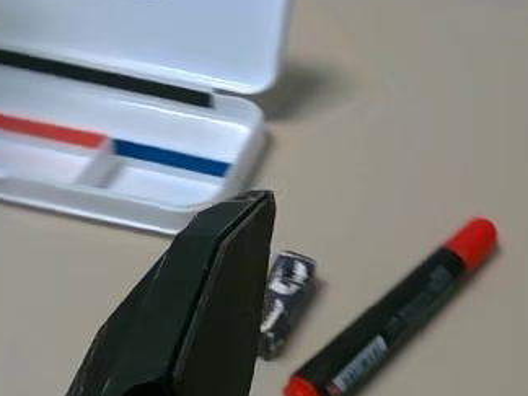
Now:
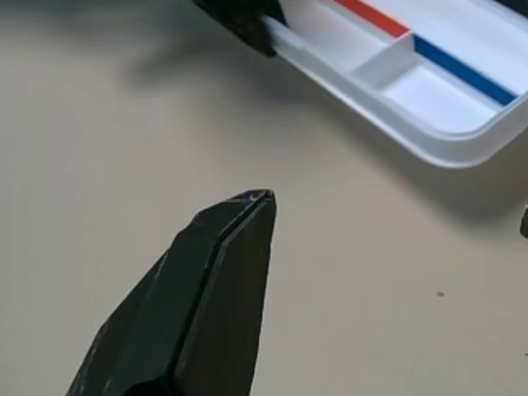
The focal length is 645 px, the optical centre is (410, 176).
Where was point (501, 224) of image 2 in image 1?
hidden
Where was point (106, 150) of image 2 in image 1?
out of view
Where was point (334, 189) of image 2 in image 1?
[6, 350]
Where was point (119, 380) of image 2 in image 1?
on the gripper
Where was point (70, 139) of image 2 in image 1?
out of view
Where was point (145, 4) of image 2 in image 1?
out of view
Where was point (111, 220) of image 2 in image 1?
out of view
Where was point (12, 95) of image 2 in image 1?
out of view
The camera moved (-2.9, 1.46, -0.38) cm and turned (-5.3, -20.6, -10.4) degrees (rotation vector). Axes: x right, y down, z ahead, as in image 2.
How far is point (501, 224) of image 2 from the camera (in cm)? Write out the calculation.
In image 1: hidden, so can't triangulate
Estimated depth ≈ 26.3 cm
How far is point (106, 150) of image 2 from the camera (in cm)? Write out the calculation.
In image 1: out of view, so can't triangulate
Estimated depth ≈ 28.1 cm
